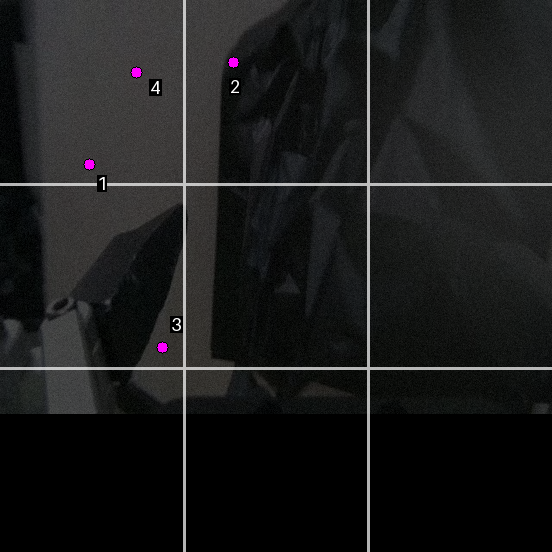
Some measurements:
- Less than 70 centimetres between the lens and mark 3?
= yep
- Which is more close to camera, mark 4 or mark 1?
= mark 4
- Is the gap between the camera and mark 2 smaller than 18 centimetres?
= nope
